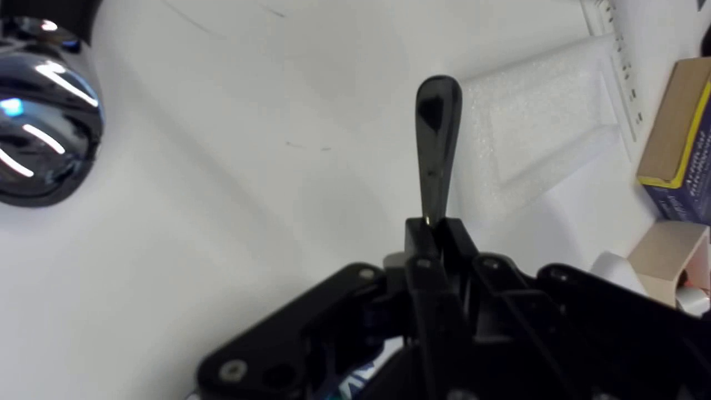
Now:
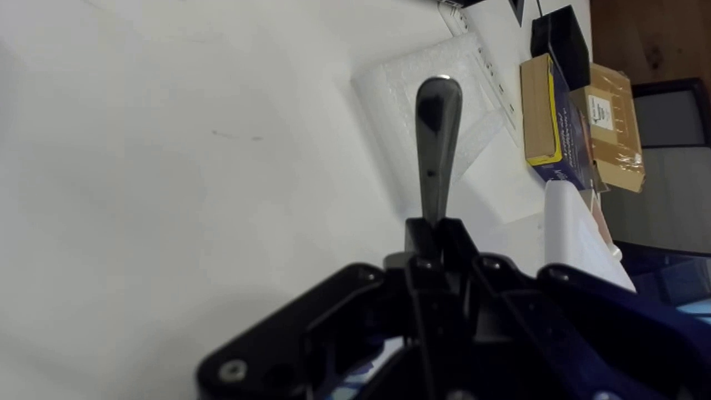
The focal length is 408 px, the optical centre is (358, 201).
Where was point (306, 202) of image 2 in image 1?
[361, 209]
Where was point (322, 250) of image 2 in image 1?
[365, 253]
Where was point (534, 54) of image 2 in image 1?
[703, 52]
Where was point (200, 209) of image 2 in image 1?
[264, 210]
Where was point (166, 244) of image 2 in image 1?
[231, 236]
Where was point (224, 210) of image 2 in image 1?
[284, 212]
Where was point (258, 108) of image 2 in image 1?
[336, 120]
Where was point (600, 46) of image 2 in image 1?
out of view
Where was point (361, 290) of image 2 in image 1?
on the gripper
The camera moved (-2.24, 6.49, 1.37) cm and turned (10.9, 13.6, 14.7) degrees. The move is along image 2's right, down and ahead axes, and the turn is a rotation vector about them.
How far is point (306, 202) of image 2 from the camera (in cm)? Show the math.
Same point in image 1: (361, 209)
Lens distortion: small
Corrected for the turn = (361, 209) rotated by (-10.9, -13.6, -14.7) degrees = (275, 300)
Shift in y = 300 - 202 = 98 px
Pixels from centre = 300 - 201 = 99 px
Depth = (focal length · move down - pixels from centre · move ahead) / shift = (408 · 6.49 - 99 · 1.37) / 98 = (2647.92 - 135.63) / 98 = 2512.29 / 98 = 25.6 cm
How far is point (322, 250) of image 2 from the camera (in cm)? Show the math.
Same point in image 1: (365, 253)
Lens distortion: small
Corrected for the turn = (365, 253) rotated by (-10.9, -13.6, -14.7) degrees = (290, 345)
Shift in y = 345 - 250 = 95 px
Pixels from centre = 345 - 201 = 144 px
Depth = (focal length · move down - pixels from centre · move ahead) / shift = (408 · 6.49 - 144 · 1.37) / 95 = (2647.92 - 197.28) / 95 = 2450.64 / 95 = 25.8 cm
